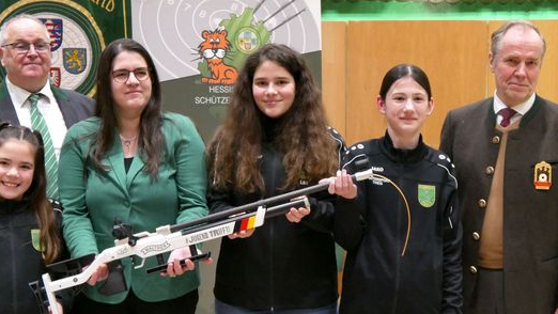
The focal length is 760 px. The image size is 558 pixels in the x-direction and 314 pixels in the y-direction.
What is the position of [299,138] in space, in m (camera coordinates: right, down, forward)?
(0.07, -0.06, 2.52)

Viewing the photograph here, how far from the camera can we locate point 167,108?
406 cm

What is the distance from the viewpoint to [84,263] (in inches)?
92.5

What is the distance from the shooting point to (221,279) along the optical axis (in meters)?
2.59

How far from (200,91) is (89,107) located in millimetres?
1150

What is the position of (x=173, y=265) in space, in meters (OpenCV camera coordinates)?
(-0.32, 0.33, 2.32)

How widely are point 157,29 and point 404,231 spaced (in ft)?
6.89

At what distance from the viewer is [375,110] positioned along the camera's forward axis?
668 cm

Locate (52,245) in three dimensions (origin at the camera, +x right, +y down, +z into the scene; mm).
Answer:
(-729, 285, 2480)

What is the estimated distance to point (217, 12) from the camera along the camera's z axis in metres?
4.07

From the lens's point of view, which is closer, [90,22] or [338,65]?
[90,22]

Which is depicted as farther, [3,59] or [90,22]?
[90,22]

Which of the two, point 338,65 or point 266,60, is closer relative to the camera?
point 266,60

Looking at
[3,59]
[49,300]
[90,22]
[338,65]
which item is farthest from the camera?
[338,65]

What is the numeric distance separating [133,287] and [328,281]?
0.64 metres

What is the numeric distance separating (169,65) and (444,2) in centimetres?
507

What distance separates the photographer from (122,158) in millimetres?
2527

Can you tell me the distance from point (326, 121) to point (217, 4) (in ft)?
5.54

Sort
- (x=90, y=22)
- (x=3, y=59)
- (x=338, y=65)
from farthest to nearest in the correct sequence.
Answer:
(x=338, y=65) → (x=90, y=22) → (x=3, y=59)

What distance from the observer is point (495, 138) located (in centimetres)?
255

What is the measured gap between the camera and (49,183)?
2767 mm

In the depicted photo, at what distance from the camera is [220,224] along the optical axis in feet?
7.55

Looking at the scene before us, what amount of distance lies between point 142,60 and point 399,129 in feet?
2.88
